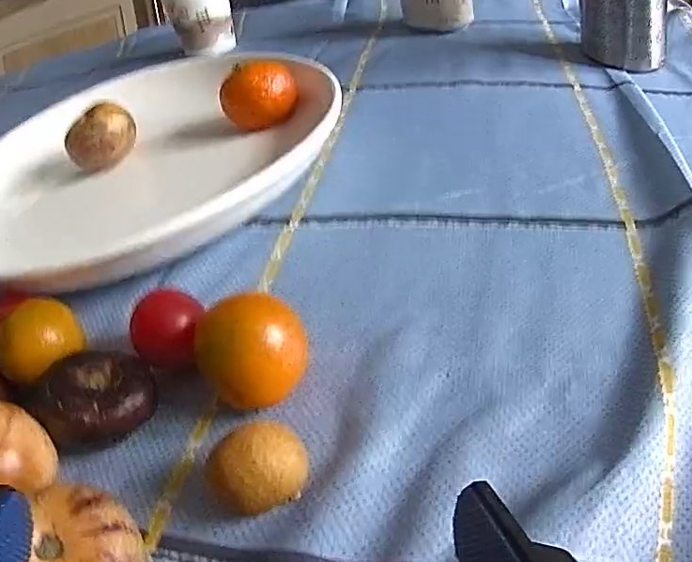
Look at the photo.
what is distance of the plate at pixel (139, 191) to the camera
Answer in a sentence. From the viewpoint of this photo, the plate at pixel (139, 191) is 313mm away.
Work out how far the paper cup at pixel (200, 10) is from the camera's viewpoint. Answer in a sentence. The camera is separated from the paper cup at pixel (200, 10) by 499mm.
From where this photo was taken, how far away is pixel (234, 374)? Tell me briefly. Along the camera's viewing axis, pixel (234, 374) is 175mm out.
What depth does the camera see pixel (672, 64) at? Tell me briefly. The photo places pixel (672, 64) at a depth of 381mm.
i need the depth for pixel (285, 80)
Tell me briefly. The photo places pixel (285, 80) at a depth of 329mm.
Quick one: depth of pixel (493, 437)? Tell me briefly. The range from the camera to pixel (493, 437) is 169mm.
Could you estimate how far pixel (649, 455) is from the camera? Tell me briefly. The photo places pixel (649, 455) at a depth of 150mm.
